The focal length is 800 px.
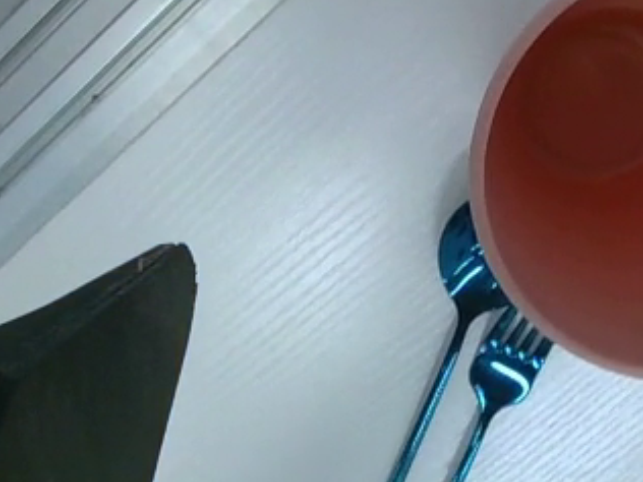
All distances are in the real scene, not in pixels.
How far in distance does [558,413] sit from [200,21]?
0.653 ft

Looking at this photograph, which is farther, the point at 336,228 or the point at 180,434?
the point at 180,434

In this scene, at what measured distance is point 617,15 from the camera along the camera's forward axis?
0.807ft

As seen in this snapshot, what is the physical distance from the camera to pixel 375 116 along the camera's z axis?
282 millimetres

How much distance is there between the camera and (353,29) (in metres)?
0.28

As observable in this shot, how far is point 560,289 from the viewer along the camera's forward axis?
17.5 centimetres

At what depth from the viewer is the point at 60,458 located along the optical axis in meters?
0.10

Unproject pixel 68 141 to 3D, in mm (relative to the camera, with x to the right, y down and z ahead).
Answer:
(-97, -39, 317)

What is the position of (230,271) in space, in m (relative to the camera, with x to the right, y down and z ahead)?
(-0.033, 0.011, 0.308)

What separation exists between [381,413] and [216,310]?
7.5 cm

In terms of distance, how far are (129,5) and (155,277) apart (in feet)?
0.64

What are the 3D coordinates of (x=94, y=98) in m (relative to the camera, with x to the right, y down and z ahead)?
(-0.086, -0.055, 0.310)

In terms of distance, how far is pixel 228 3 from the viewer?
0.29 m

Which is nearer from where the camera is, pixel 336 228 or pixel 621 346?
pixel 621 346

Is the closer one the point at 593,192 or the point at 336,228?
the point at 593,192

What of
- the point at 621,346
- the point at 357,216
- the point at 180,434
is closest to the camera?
the point at 621,346

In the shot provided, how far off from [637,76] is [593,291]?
0.362ft

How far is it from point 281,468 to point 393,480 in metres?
0.04

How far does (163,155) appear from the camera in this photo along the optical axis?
30.0cm

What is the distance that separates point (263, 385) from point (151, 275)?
0.19m

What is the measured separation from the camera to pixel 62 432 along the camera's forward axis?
104mm

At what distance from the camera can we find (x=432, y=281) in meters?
0.29

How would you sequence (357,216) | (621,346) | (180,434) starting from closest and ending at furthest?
(621,346)
(357,216)
(180,434)
